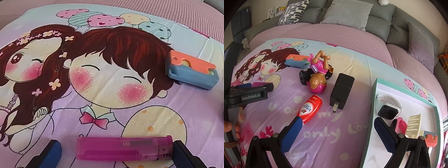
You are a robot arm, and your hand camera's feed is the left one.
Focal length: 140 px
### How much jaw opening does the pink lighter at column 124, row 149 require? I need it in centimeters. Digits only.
1.9

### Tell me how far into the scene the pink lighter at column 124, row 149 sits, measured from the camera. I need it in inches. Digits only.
4.1

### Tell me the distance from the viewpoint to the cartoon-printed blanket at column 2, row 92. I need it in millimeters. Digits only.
129

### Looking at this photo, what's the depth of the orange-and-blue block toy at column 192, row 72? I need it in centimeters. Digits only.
13.6

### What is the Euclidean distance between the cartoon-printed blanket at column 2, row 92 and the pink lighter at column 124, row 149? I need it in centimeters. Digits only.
15.4

